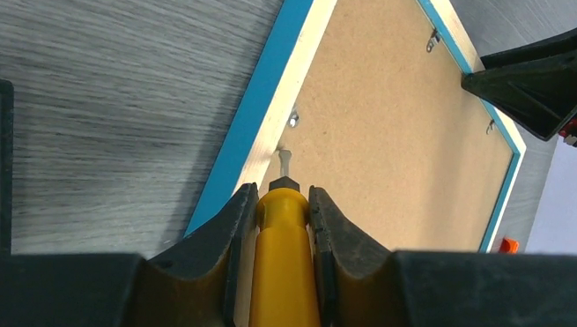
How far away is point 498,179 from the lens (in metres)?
0.472

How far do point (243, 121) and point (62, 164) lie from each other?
77mm

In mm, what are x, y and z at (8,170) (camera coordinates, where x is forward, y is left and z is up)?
(109, 81, -2)

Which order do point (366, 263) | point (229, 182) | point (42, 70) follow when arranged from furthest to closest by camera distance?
point (229, 182) → point (42, 70) → point (366, 263)

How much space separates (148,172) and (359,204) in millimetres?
150

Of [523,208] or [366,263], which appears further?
[523,208]

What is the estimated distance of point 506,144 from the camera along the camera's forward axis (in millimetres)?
467

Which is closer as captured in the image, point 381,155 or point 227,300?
point 227,300

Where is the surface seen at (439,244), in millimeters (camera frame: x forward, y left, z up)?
(380, -149, -80)

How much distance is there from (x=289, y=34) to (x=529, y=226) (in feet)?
2.399

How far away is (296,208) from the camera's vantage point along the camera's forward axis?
4.91 inches

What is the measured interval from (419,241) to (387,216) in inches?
2.90

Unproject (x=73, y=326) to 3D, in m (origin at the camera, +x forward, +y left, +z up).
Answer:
(0.031, 0.017, -0.013)

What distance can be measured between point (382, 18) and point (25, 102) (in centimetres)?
19.2

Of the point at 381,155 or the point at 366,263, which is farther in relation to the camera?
the point at 381,155

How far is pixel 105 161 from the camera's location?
145mm

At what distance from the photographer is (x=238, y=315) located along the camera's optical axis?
88 millimetres

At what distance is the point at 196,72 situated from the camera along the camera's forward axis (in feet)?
0.532

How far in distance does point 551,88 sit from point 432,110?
3.38 inches

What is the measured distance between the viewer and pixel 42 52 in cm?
12.2

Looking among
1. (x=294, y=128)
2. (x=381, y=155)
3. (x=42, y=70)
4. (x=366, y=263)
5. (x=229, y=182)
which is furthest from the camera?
(x=381, y=155)

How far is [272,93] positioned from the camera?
0.174m

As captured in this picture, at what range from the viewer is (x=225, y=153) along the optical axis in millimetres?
179
